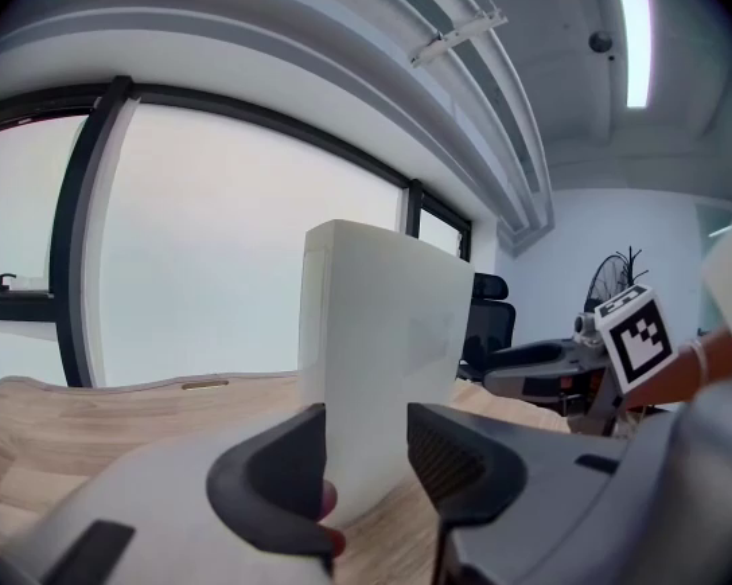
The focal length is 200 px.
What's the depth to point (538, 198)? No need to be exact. 152 centimeters
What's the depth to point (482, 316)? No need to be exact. 123 centimeters
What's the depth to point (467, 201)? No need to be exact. 147 centimeters
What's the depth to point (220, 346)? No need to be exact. 75 centimeters
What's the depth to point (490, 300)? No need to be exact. 127 centimeters
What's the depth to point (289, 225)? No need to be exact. 91 centimeters
